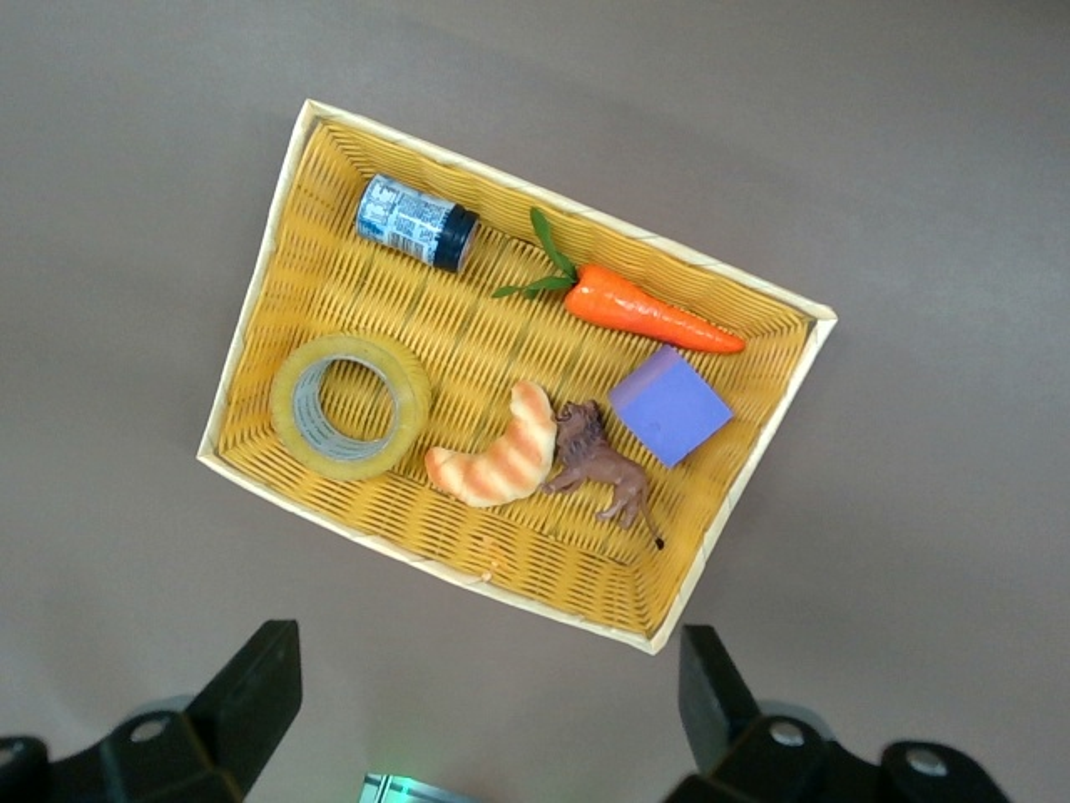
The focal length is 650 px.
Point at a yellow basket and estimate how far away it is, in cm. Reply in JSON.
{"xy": [537, 552], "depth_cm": 52.9}
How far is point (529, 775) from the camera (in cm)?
60.6
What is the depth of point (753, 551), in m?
0.55
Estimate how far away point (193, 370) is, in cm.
54.2
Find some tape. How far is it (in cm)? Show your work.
Position in the image: (336, 455)
Opposite edges: (271, 407), (428, 407)
Apparent span = 428 - 271 = 157 px
Actual span ≈ 11.8 cm
Distance = focal length × actual span / apparent span = 650 × 11.8 / 157 = 48.9 cm
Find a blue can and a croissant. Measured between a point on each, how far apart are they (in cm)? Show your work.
Blue can: pixel (428, 226), depth ≈ 45.3 cm
Croissant: pixel (504, 475), depth ≈ 50.4 cm
Difference across the image ≈ 18.7 cm
Depth difference = 50.4 - 45.3 = 5.1 cm
Total distance = √(difference across the image² + depth difference²) = √(18.7² + 5.1²) = 19.4 cm
